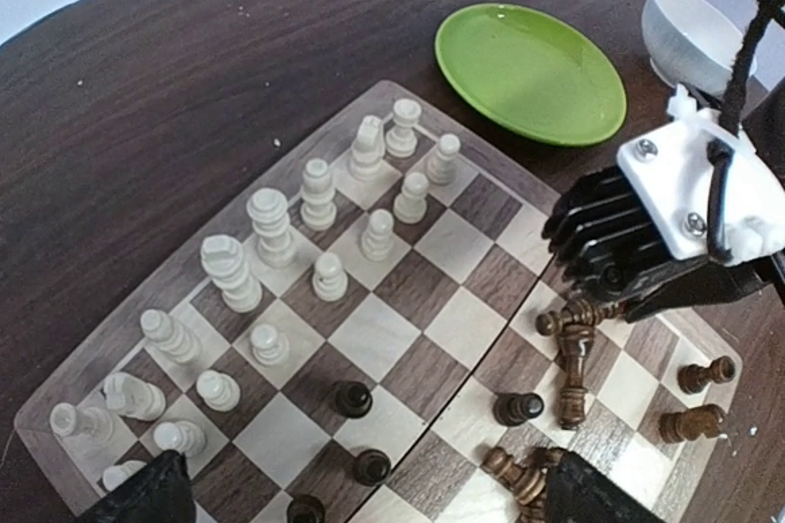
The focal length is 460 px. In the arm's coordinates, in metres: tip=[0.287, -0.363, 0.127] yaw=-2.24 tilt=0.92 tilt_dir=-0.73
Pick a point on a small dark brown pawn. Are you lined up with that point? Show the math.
Small dark brown pawn: at (372, 467)
Spot straight below the gripper: (355, 477)
Error right in the picture ~ 0.008 m
Error up in the picture ~ 0.005 m
Picture right, in the arm's axes = (cos(yaw), sin(yaw)) = (cos(-2.24), sin(-2.24)) = (-0.620, -0.784)
Picture up, in the arm's axes = (-sin(yaw), cos(yaw)) = (0.784, -0.620)
Move = error right * picture right + error up * picture up = 0.008 * (-0.620, -0.784) + 0.005 * (0.784, -0.620) = (-0.001, -0.009) m
Target = tip + move = (0.287, -0.363) + (-0.001, -0.009) = (0.286, -0.372) m
Distance to move = sqrt((-0.001)**2 + (-0.009)**2) = 0.009 m
Lined up (within 0.02 m)? 0.009 < 0.02, so yes
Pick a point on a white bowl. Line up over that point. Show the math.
White bowl: at (687, 42)
Spot straight below the gripper: (355, 477)
Error right in the picture ~ 0.255 m
Error up in the picture ~ 0.276 m
Picture right, in the arm's axes = (cos(yaw), sin(yaw)) = (cos(-2.24), sin(-2.24)) = (-0.620, -0.784)
Picture up, in the arm's axes = (-sin(yaw), cos(yaw)) = (0.784, -0.620)
Move = error right * picture right + error up * picture up = 0.255 * (-0.620, -0.784) + 0.276 * (0.784, -0.620) = (0.058, -0.371) m
Target = tip + move = (0.287, -0.363) + (0.058, -0.371) = (0.345, -0.734) m
Distance to move = sqrt(0.058**2 + (-0.371)**2) = 0.376 m
Lined up before moving (within 0.02 m)? 0.376 >= 0.02, so no
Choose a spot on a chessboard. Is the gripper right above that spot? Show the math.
Chessboard: at (429, 325)
Spot straight below the gripper: (355, 477)
Error right in the picture ~ 0.033 m
Error up in the picture ~ 0.067 m
Picture right, in the arm's axes = (cos(yaw), sin(yaw)) = (cos(-2.24), sin(-2.24)) = (-0.620, -0.784)
Picture up, in the arm's axes = (-sin(yaw), cos(yaw)) = (0.784, -0.620)
Move = error right * picture right + error up * picture up = 0.033 * (-0.620, -0.784) + 0.067 * (0.784, -0.620) = (0.032, -0.067) m
Target = tip + move = (0.287, -0.363) + (0.032, -0.067) = (0.319, -0.430) m
Distance to move = sqrt(0.032**2 + (-0.067)**2) = 0.074 m
Lined up (within 0.02 m)? 0.074 >= 0.02, so no
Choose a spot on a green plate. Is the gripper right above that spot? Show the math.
Green plate: at (525, 69)
Spot straight below the gripper: (355, 477)
Error right in the picture ~ 0.124 m
Error up in the picture ~ 0.267 m
Picture right, in the arm's axes = (cos(yaw), sin(yaw)) = (cos(-2.24), sin(-2.24)) = (-0.620, -0.784)
Picture up, in the arm's axes = (-sin(yaw), cos(yaw)) = (0.784, -0.620)
Move = error right * picture right + error up * picture up = 0.124 * (-0.620, -0.784) + 0.267 * (0.784, -0.620) = (0.132, -0.263) m
Target = tip + move = (0.287, -0.363) + (0.132, -0.263) = (0.419, -0.626) m
Distance to move = sqrt(0.132**2 + (-0.263)**2) = 0.294 m
Lined up (within 0.02 m)? 0.294 >= 0.02, so no
